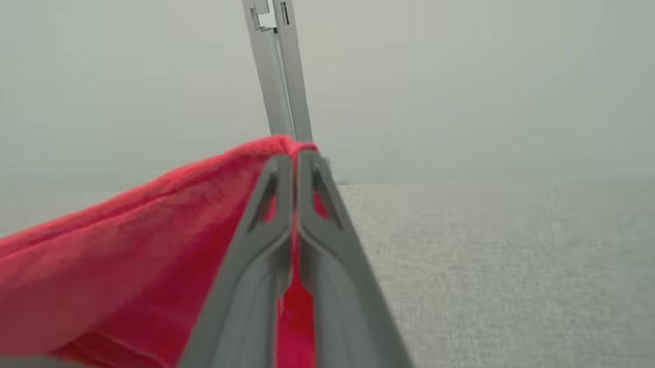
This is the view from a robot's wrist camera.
1. Has pixel column 38, row 6 got more than 90 centimetres of space between it and the camera? True or false?
false
2. How much distance lies between pixel column 35, row 36 and pixel column 526, row 72, point to point, in centimeters? No need to be exact. Write numbers in words.
eighty-one centimetres
3. what is distance between pixel column 238, row 98 and pixel column 646, row 279
(in centimeters) No need to be exact. Write numbers in words.
fifty-eight centimetres
4. How far is pixel column 38, row 6 away from pixel column 266, row 24, in centimeters? No need to be exact. Write numbers in words.
forty-one centimetres
5. Is the gap between the camera and pixel column 638, row 107 smaller than 100 centimetres? True or false?
true
6. what is distance of pixel column 526, row 72 to the camera
(in centimeters) No need to be exact. Write numbers in words.
sixty-four centimetres
7. Guess how far pixel column 35, row 36 is from the lens. (in centimeters) No need to be exact. Write numbers in words.
sixty-nine centimetres
8. Which is nearer in depth, pixel column 646, row 279 or pixel column 266, row 24?
pixel column 646, row 279
